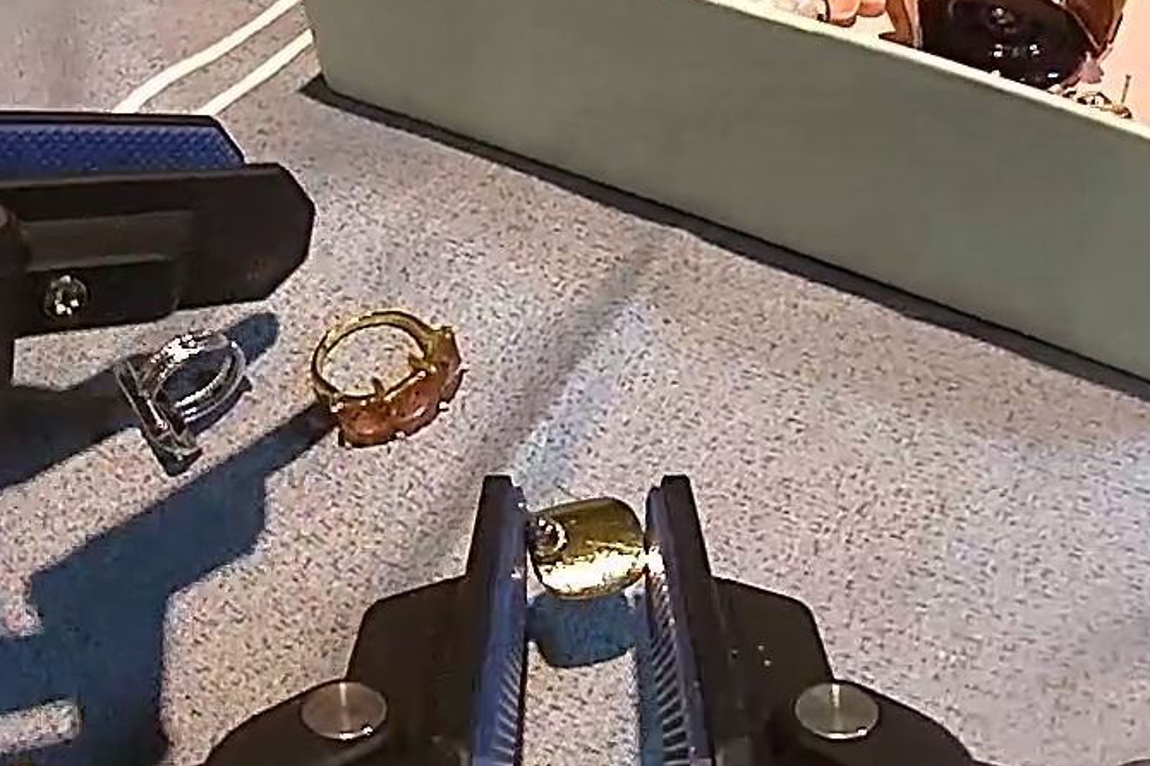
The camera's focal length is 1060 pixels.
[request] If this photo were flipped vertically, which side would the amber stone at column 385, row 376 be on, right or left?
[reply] Left.
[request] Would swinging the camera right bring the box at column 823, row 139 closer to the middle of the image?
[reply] Yes.
